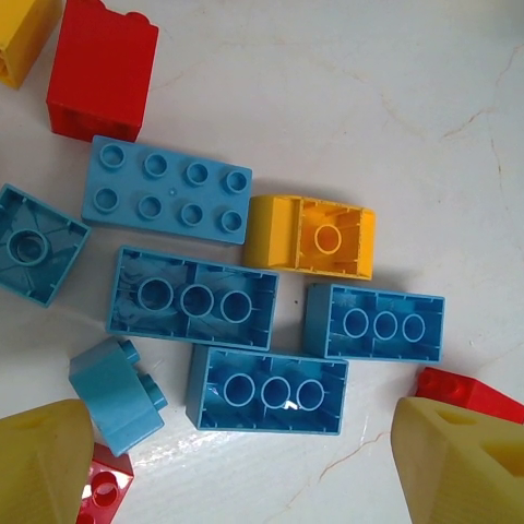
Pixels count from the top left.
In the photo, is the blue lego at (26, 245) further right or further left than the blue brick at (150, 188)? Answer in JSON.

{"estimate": "left"}

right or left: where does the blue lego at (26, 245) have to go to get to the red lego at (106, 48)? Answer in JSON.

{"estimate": "right"}

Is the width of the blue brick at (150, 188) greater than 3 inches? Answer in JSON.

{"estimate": false}

